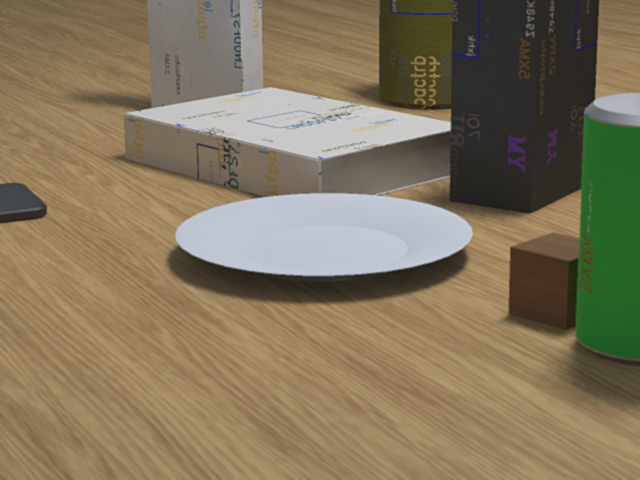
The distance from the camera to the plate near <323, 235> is 94 centimetres.
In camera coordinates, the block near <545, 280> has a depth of 78 centimetres.
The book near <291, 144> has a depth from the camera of 104 centimetres.
